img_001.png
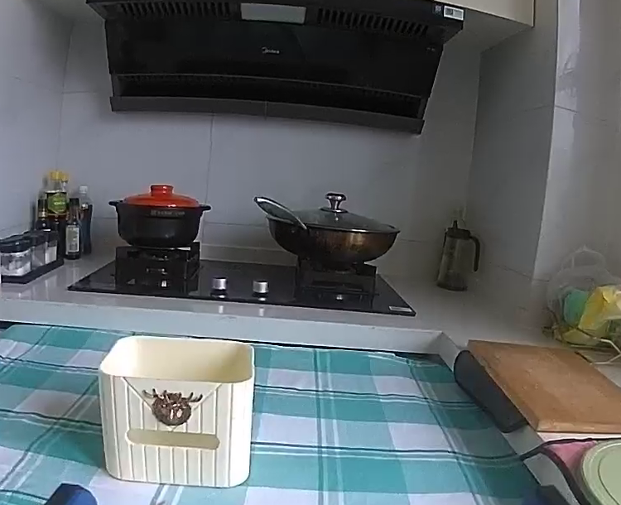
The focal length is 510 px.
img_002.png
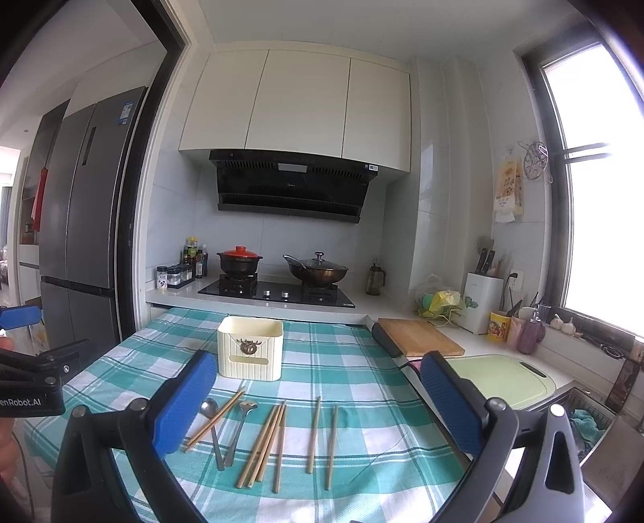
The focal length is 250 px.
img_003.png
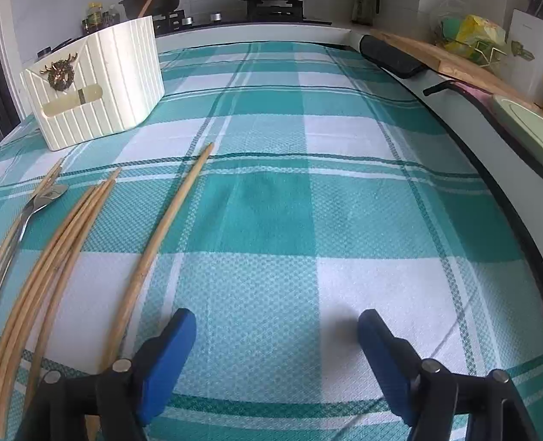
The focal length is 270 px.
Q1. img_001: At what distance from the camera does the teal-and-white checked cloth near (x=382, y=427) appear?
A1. ~0.672 m

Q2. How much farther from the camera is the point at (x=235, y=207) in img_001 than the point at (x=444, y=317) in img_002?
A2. 0.529 m

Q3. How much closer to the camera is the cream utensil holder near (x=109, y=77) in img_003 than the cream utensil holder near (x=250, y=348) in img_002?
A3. 0.348 m

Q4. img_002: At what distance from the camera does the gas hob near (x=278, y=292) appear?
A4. ~1.266 m

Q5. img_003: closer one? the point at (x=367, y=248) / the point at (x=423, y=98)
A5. the point at (x=367, y=248)

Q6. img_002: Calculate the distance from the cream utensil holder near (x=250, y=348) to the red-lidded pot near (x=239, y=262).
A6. ~0.749 m

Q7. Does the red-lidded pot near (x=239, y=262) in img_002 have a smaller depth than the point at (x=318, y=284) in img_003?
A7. no

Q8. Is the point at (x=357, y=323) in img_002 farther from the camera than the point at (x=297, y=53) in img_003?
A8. yes

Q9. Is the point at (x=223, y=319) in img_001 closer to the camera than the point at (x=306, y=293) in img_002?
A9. yes

